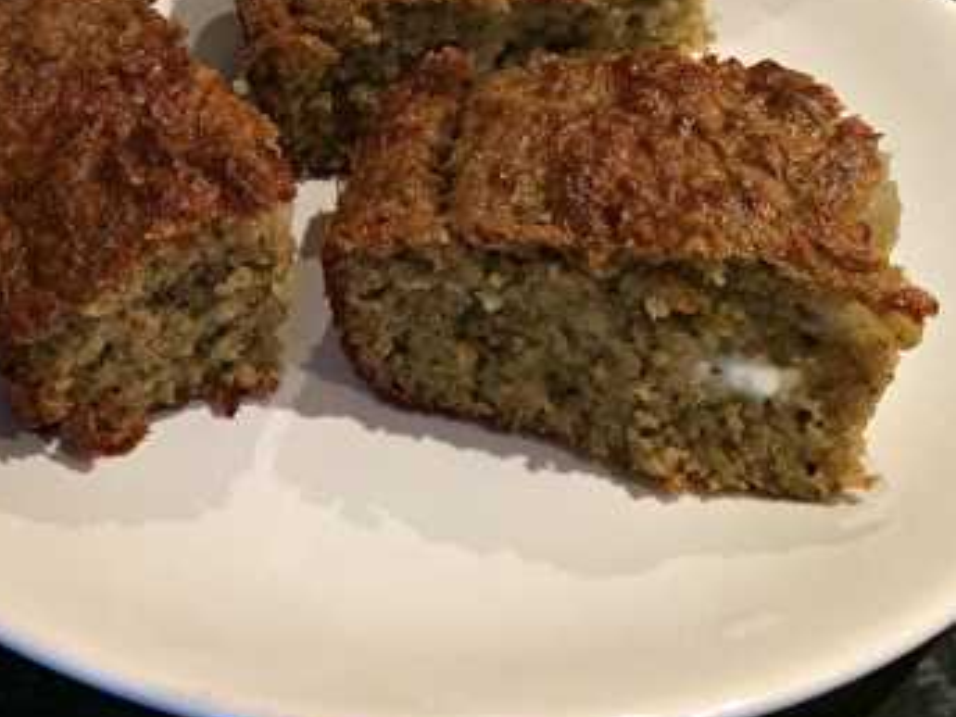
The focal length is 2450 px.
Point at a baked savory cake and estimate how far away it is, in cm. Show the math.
Position in the image: (632, 268)
Opposite edges: (343, 201), (921, 329)
Size in pixels = √((921 - 343)² + (329 - 201)²) = 592 px
True size ≈ 9.0 cm
Depth = focal length · true size / size in pixels = 2450 · 9.0 / 592 = 37.2 cm
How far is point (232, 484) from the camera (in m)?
0.374
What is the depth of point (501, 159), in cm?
37.8
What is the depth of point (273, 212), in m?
0.373
